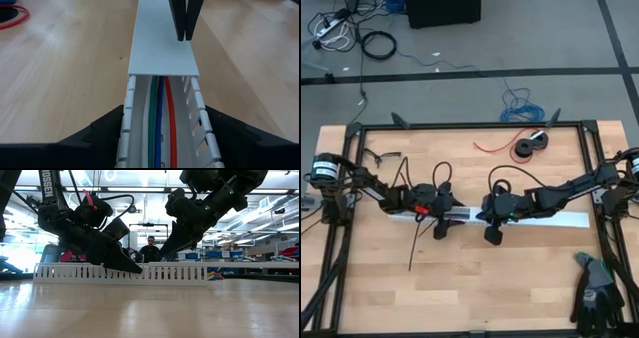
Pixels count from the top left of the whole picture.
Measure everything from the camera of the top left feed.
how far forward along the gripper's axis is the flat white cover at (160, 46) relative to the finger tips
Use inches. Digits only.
1.5

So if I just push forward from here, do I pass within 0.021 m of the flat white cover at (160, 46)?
No

